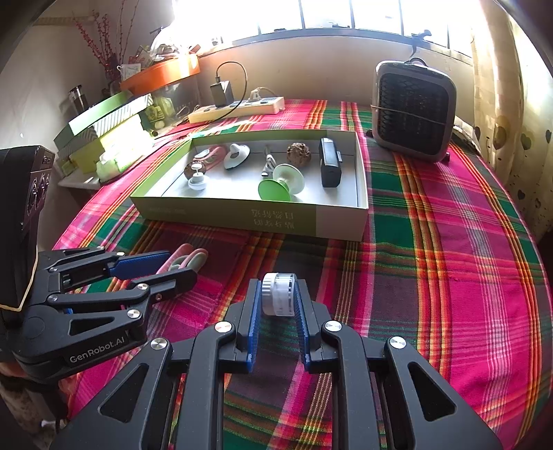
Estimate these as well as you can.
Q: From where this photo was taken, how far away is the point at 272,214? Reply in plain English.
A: The point at 272,214 appears at a camera distance of 16.1 centimeters.
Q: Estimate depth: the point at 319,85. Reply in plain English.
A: Looking through the camera, the point at 319,85 is about 49.4 centimeters away.
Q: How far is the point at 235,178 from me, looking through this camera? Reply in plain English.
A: Seen from the camera, the point at 235,178 lies at a depth of 24.6 centimeters.
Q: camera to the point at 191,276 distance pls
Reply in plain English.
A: The image puts the point at 191,276 at a depth of 14.5 centimeters.
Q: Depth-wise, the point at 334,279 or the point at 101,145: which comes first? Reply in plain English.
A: Comparing the point at 334,279 and the point at 101,145, the smaller distance from the camera belongs to the point at 334,279.
